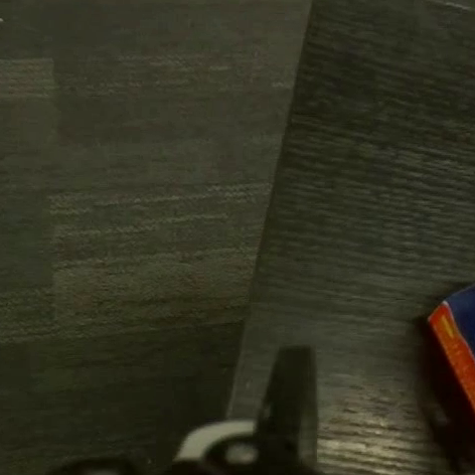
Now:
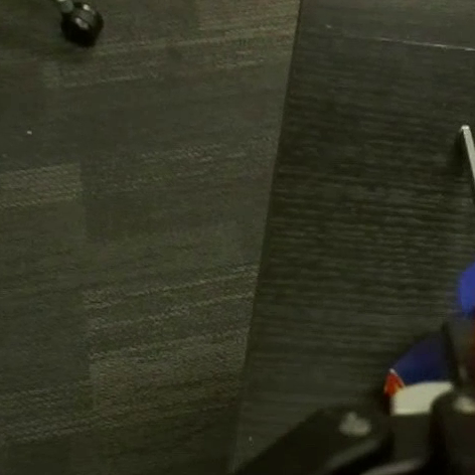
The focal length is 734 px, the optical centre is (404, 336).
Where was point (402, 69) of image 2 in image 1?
[420, 27]
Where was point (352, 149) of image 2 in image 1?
[365, 105]
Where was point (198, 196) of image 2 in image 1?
[175, 109]
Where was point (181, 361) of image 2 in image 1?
[148, 278]
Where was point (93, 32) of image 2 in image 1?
out of view
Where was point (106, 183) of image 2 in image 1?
[79, 85]
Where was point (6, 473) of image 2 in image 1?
out of view
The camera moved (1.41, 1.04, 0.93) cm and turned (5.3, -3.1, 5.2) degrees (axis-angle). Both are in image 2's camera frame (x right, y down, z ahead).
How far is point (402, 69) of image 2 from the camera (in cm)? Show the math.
In image 1: (420, 27)
Lens distortion: small
With the camera's turn undone = (420, 27) rotated by (-5.3, 3.1, -5.2) degrees = (434, 102)
Parallax in y = 102 − 69 = 33 px
Pixels from centre = 102 − 336 = -234 px
Depth = (focal length × move down − pixels from centre × move ahead) / parallax = (734 × 1.04 − (-234) × 0.93) / 33 = (763.36 − (-217.62)) / 33 = 980.98 / 33 = 29.7 cm
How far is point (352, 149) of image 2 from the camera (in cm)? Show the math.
In image 1: (365, 105)
Lens distortion: small
With the camera's turn undone = (365, 105) rotated by (-5.3, 3.1, -5.2) degrees = (388, 181)
Parallax in x = 388 − 352 = 36 px
Pixels from centre = 388 − 404 = -16 px
Depth = (focal length × move right − pixels from centre × move ahead) / parallax = (734 × 1.41 − (-16) × 0.93) / 36 = (1034.94 − (-14.88)) / 36 = 1049.82 / 36 = 29.2 cm
